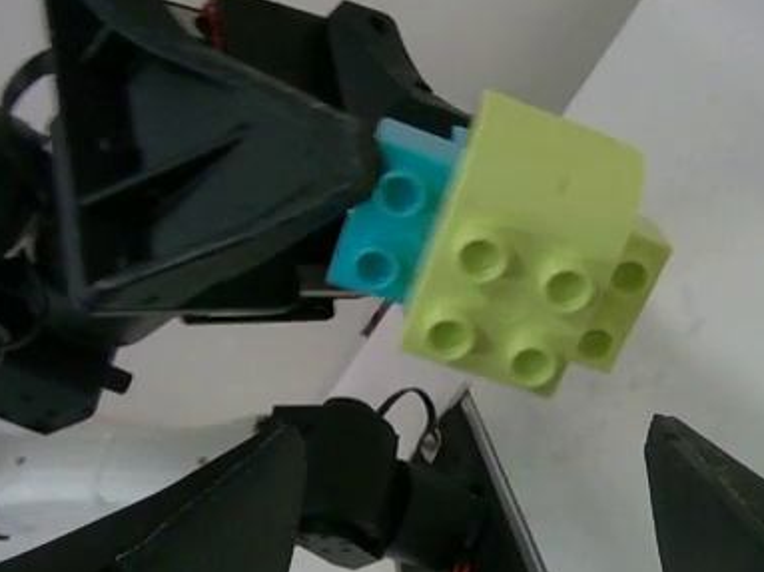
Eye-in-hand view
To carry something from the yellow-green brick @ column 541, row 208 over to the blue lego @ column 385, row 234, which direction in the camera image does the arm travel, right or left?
left
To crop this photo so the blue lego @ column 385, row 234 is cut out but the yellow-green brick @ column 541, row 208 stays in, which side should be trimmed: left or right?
left
